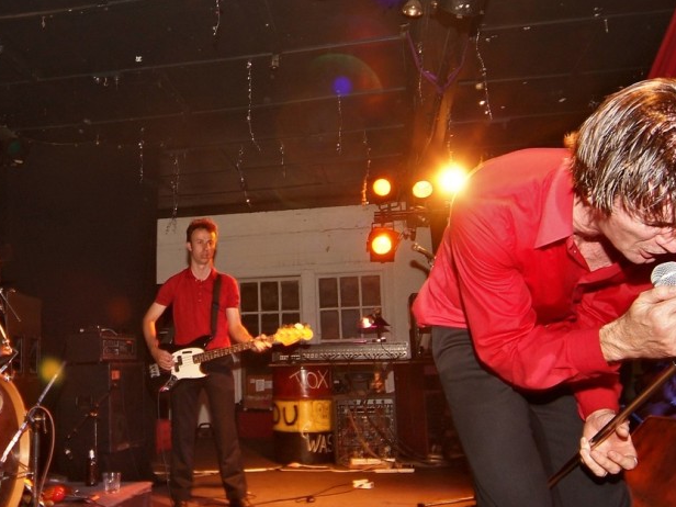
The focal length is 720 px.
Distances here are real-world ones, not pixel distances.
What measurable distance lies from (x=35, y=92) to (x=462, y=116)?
5213 millimetres

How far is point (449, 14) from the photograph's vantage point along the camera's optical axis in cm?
557

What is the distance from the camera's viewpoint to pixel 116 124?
28.1ft

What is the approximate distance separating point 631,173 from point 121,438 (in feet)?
19.0

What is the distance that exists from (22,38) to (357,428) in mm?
5920

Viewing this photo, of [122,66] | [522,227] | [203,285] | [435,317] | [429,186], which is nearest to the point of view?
[522,227]

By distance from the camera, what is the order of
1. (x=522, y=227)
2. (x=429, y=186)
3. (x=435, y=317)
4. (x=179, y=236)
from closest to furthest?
(x=522, y=227), (x=435, y=317), (x=429, y=186), (x=179, y=236)

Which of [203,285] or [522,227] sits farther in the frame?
[203,285]

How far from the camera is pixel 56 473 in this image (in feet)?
21.3

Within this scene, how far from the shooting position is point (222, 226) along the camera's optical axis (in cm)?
1377

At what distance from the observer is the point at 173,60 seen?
703 cm

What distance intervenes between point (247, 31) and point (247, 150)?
12.1ft

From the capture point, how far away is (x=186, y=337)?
5.69 meters

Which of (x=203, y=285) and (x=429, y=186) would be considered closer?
(x=203, y=285)

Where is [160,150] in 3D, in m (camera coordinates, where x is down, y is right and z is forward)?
(-1.42, -2.46, 9.72)

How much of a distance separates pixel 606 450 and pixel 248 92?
22.0ft

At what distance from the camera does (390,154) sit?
35.7ft

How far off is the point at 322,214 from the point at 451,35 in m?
7.87

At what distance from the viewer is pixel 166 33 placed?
6.45m

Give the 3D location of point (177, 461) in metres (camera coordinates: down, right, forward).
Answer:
(1.62, -1.25, 5.46)

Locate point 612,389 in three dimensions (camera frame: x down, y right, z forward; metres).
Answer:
(0.40, 0.80, 2.28)

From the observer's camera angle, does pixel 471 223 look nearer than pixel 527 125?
Yes

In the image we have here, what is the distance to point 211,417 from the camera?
5374 millimetres
